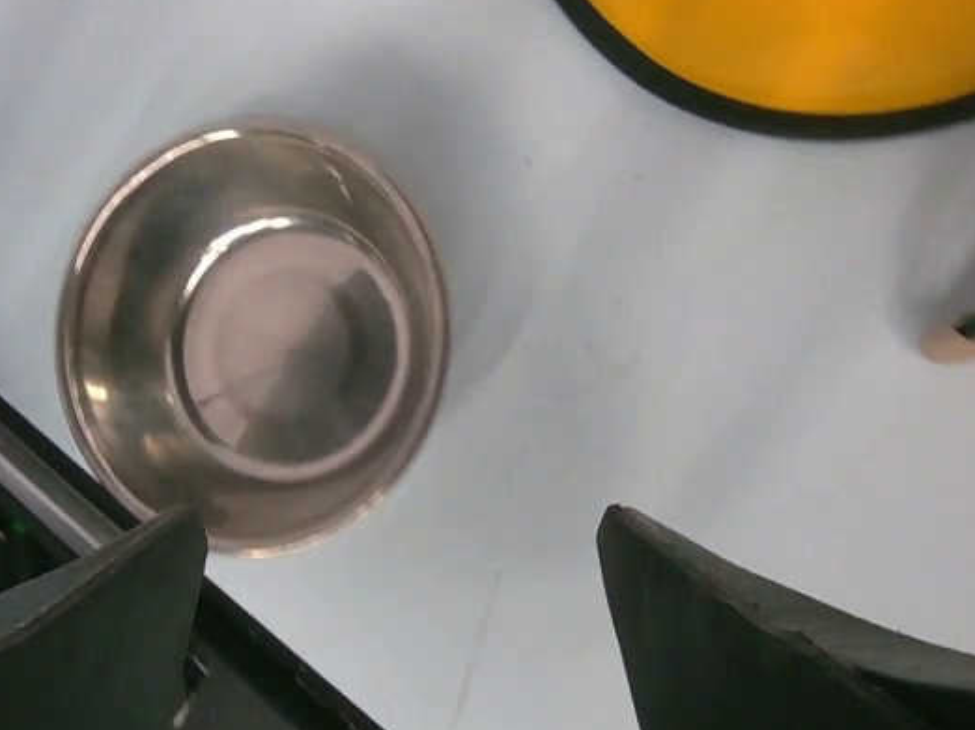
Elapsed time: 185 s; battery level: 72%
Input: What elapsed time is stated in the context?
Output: The stated elapsed time is 185 s.
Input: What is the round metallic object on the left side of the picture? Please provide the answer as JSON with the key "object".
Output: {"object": "metal bowl"}
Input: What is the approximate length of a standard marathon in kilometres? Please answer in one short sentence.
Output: A standard marathon is approximately 42.2 kilometres long.
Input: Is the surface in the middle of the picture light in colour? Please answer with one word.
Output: Yes
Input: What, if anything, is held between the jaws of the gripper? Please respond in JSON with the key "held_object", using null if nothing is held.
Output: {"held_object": null}
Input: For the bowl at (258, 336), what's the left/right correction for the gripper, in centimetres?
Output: left by 5
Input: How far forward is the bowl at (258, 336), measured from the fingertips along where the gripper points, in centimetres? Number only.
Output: 12
